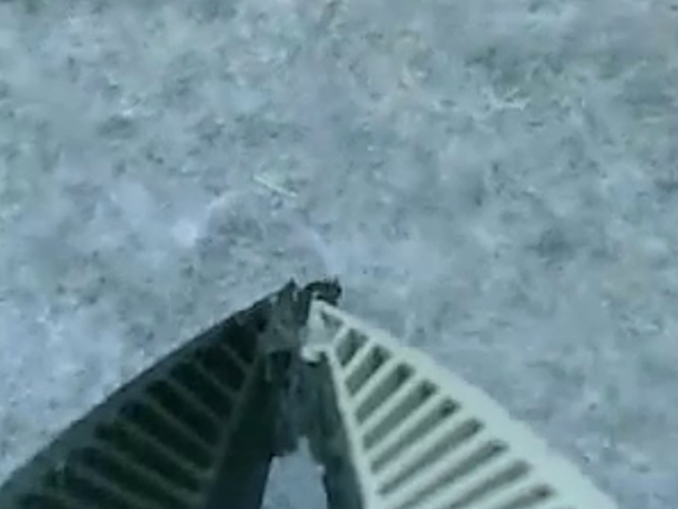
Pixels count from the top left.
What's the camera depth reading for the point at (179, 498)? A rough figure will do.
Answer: 10 cm
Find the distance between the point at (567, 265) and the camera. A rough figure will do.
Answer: 14 cm
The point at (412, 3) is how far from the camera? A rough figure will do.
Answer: 14 cm
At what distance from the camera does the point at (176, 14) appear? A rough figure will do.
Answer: 15 cm
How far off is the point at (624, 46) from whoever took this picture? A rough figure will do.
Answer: 14 cm
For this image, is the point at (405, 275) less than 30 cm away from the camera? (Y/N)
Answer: Y
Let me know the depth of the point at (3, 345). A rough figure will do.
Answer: 15 cm
